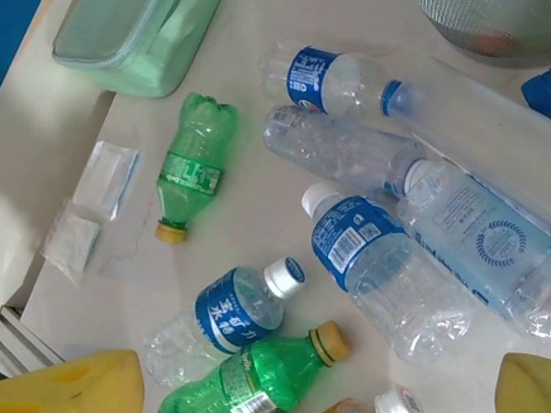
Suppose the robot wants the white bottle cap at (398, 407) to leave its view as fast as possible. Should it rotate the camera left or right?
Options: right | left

left

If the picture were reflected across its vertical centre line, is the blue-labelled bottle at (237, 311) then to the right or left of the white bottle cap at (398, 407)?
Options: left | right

right

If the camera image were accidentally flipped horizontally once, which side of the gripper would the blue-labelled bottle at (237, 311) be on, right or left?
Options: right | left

right

